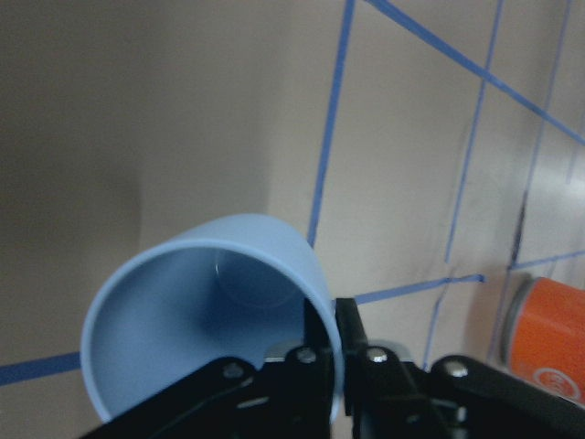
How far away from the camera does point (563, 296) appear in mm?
694

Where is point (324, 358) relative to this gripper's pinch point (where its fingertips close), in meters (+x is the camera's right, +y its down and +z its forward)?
(-0.005, -0.002, -0.046)

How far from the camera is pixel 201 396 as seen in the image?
9.6cm

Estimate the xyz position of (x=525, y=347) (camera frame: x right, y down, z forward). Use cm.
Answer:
(36.4, 21.0, 69.0)

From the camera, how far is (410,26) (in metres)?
0.351

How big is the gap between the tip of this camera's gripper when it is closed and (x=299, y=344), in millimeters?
39

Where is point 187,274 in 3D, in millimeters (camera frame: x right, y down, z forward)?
(-53, 27, 200)

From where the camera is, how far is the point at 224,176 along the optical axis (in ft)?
0.838

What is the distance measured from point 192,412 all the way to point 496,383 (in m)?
0.069

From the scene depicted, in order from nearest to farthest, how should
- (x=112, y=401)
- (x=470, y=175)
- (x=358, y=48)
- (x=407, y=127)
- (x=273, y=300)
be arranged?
(x=112, y=401)
(x=273, y=300)
(x=358, y=48)
(x=407, y=127)
(x=470, y=175)

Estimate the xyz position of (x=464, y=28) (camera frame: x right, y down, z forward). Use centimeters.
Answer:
(15.9, -18.3, 41.2)

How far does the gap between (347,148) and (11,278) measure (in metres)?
0.231

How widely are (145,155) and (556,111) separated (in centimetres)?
66.0

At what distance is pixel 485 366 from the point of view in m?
0.105

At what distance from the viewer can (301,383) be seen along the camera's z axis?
100 millimetres

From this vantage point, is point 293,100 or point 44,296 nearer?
point 44,296

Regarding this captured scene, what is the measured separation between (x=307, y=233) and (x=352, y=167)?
6.6 centimetres

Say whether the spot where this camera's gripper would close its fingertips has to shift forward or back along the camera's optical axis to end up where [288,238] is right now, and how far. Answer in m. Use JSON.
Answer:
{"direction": "forward", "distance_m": 0.057}

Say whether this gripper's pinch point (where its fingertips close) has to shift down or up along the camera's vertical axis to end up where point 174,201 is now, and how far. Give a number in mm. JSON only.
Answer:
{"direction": "up", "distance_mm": 48}

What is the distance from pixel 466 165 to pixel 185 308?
0.389m

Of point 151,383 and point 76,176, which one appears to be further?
point 76,176

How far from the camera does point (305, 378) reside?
102mm

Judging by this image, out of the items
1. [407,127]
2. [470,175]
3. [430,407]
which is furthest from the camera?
[470,175]

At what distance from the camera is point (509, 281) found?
692 millimetres

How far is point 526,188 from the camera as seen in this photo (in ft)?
2.116

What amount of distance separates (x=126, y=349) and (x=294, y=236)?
0.390ft

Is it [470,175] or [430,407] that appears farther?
[470,175]
